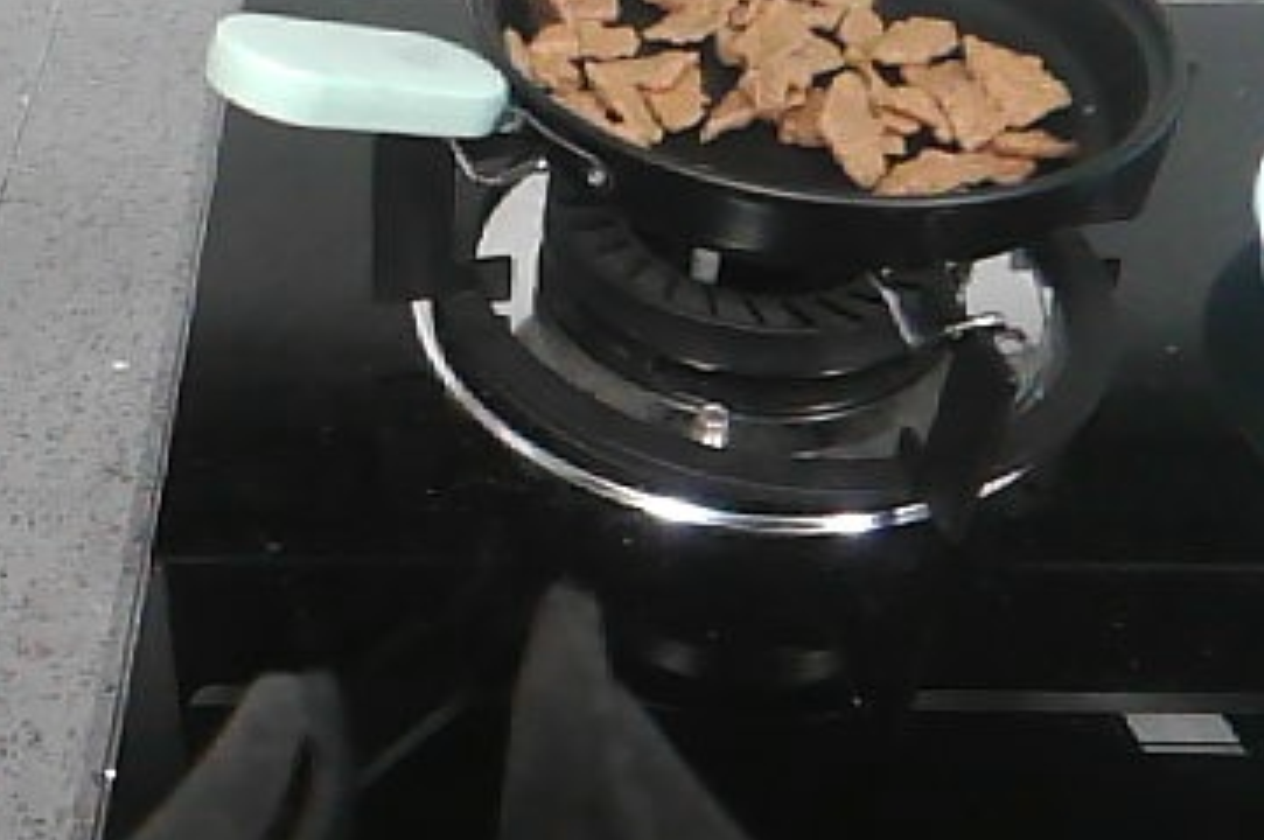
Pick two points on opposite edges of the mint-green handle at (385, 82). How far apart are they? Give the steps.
Real size ≈ 6.1 cm
Edges: (210, 63), (509, 96)
Size in pixels = sqrt((509 - 210)^2 + (96 - 63)^2) = 301 px
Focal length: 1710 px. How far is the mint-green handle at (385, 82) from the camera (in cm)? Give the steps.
Distance from the camera = focal length * real size / size in pixels = 1710 * 6.1 / 301 = 34.7 cm
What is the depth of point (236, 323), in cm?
45.0
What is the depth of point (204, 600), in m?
0.378
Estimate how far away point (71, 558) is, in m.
0.392
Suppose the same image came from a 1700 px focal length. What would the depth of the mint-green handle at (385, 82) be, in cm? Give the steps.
Distance from the camera = focal length * real size / size in pixels = 1700 * 6.1 / 301 = 34.5 cm
